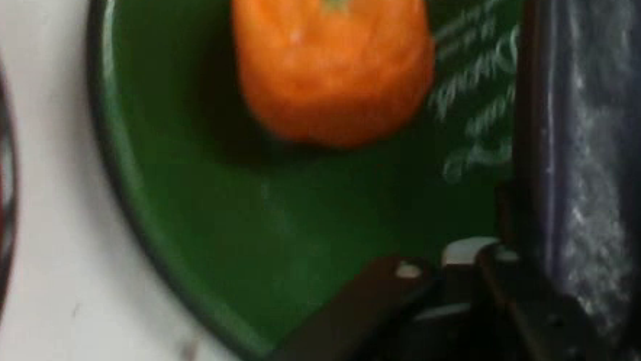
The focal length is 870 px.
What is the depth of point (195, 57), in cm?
25.2
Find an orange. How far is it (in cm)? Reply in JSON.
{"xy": [331, 28], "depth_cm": 21.8}
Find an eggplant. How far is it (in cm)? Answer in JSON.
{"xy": [606, 57], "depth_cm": 16.3}
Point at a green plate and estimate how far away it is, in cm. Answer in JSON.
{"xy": [200, 202], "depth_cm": 24.1}
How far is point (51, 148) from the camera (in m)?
0.248
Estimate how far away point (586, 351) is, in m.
0.104
